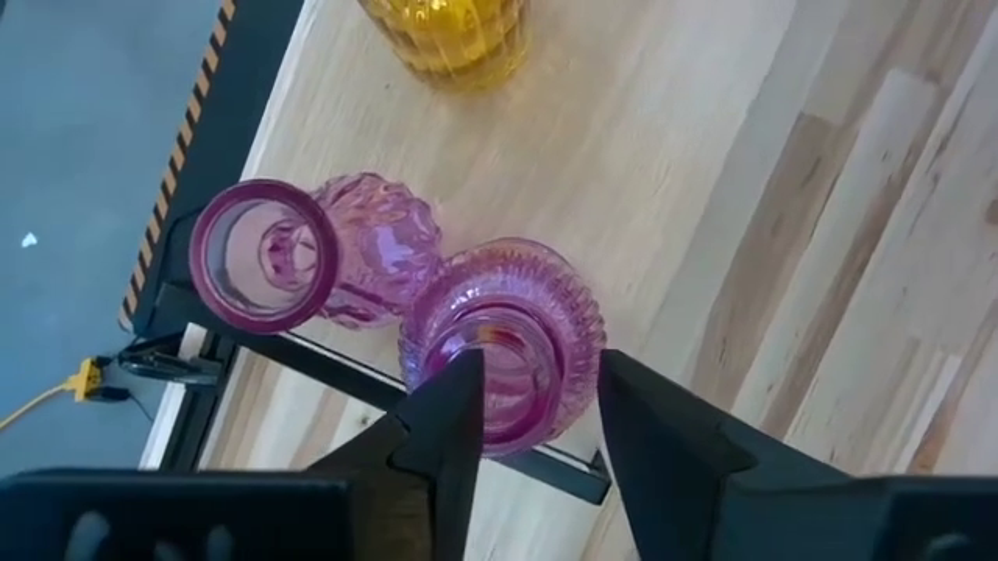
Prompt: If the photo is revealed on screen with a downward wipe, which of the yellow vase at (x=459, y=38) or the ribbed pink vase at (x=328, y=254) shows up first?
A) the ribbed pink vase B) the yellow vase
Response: B

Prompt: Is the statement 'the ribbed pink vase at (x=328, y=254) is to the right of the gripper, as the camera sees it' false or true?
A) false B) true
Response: A

